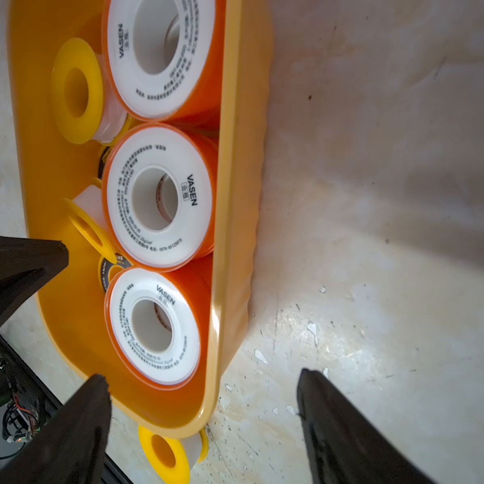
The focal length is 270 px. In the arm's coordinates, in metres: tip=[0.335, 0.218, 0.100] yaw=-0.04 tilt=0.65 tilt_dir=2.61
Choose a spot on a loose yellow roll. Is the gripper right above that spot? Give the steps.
Loose yellow roll: at (165, 455)
Going straight down, the gripper lands at: (287, 299)
Error right in the image ≈ -0.091 m
Error up in the image ≈ -0.147 m
Image right, in the arm's axes = (cos(yaw), sin(yaw)) = (cos(-0.04), sin(-0.04)) = (0.999, -0.040)
Image up, in the arm's axes = (-sin(yaw), cos(yaw)) = (0.040, 0.999)
Move = error right × image right + error up × image up = -0.091 × (0.999, -0.040) + (-0.147) × (0.040, 0.999) = (-0.097, -0.143) m
Goal = tip + move = (0.335, 0.218) + (-0.097, -0.143) = (0.238, 0.075) m
Distance to move = √((-0.097)² + (-0.143)²) = 0.173 m
Lined up (within 0.02 m)? 0.173 ≥ 0.02, so no
